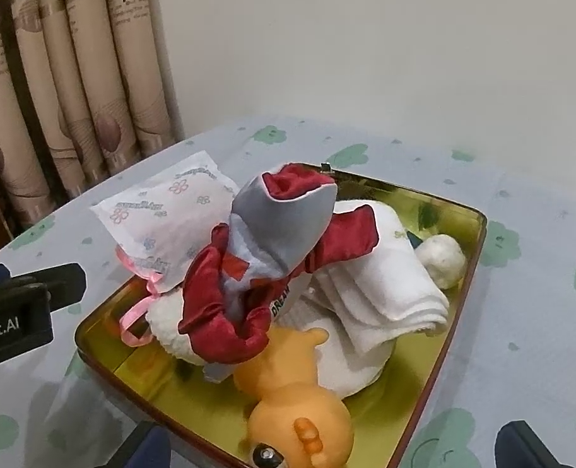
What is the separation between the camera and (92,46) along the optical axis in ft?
2.08

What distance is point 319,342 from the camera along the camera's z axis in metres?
0.17

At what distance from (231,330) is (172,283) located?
12.2 cm

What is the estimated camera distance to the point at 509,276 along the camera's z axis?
275 millimetres

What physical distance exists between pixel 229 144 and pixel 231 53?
0.22 meters

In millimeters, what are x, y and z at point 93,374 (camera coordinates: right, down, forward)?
(-128, 83, 218)

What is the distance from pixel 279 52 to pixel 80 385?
1.743 feet

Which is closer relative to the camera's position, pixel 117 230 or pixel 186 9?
pixel 117 230

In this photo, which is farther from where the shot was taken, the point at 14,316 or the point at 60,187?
the point at 60,187

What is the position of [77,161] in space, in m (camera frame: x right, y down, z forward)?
(-0.424, -0.164, 0.703)

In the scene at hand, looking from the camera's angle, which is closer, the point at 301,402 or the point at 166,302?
the point at 301,402

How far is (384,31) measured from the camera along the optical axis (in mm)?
445

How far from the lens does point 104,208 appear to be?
0.24m

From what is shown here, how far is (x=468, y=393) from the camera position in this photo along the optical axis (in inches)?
7.72

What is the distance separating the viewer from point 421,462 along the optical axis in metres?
0.17

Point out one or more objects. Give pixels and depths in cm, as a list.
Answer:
- orange rubber toy [298,426]: 13.3 cm
- pink ribbon [136,312]: 21.8 cm
- white wall [462,10]: 36.6 cm

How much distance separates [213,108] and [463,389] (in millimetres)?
684

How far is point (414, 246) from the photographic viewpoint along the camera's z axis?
277 millimetres
